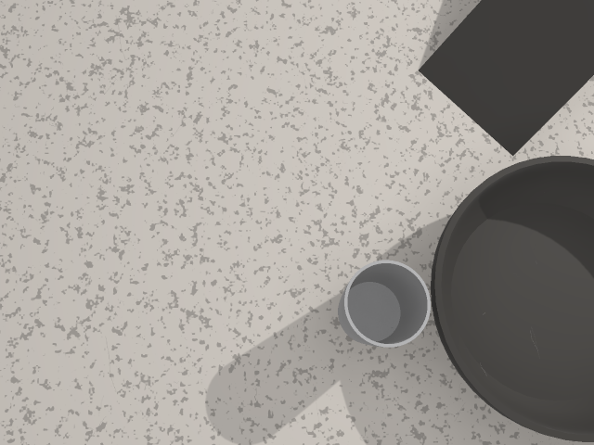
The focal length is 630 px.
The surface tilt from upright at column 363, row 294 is 90°.
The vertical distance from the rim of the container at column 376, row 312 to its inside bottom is 4.9cm.
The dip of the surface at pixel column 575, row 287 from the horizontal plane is 0°.
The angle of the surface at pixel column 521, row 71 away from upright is 64°.
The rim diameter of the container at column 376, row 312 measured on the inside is 3.8cm.
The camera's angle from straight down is 13°.
